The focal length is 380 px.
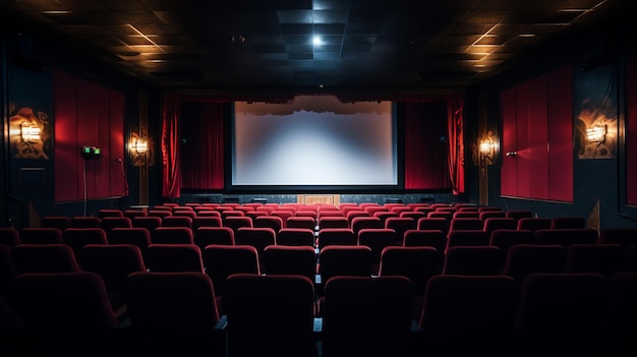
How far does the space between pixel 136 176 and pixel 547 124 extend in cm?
1012

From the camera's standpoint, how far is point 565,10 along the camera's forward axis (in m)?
5.76

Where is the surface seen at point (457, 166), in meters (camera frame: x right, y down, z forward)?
(4.19, -0.37, 11.42)

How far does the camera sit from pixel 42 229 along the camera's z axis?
3.85 m

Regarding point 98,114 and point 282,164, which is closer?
point 98,114

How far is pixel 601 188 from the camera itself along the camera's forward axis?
6539 mm

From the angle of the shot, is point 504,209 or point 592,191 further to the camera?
point 504,209

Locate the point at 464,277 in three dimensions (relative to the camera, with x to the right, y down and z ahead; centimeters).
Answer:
(70, 47, 182)

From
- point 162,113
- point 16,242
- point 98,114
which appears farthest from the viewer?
point 162,113

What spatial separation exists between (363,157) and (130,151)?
259 inches

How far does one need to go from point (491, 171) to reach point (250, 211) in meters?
7.03

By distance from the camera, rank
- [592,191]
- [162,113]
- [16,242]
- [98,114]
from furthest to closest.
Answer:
[162,113] > [98,114] > [592,191] > [16,242]

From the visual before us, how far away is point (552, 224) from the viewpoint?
4.81 meters

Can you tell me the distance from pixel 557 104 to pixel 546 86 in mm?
533

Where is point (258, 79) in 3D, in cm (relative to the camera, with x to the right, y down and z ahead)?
(-160, -265, 1018)

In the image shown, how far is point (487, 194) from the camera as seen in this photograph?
416 inches

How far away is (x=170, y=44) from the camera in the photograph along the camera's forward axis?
23.8 feet

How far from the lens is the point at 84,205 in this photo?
27.1 feet

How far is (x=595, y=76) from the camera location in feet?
21.9

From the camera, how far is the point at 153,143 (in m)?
11.0

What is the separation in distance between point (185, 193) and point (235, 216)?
258 inches

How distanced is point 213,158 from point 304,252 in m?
9.56

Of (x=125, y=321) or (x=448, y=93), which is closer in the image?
(x=125, y=321)
